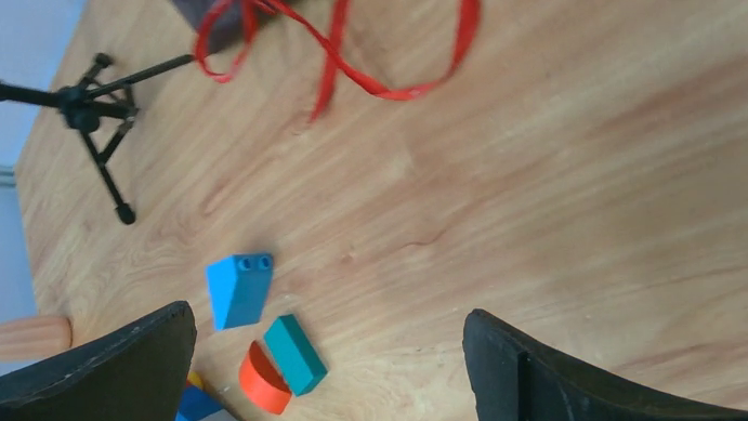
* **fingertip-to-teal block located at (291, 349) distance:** 16.6 cm.
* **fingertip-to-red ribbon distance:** 15.9 cm.
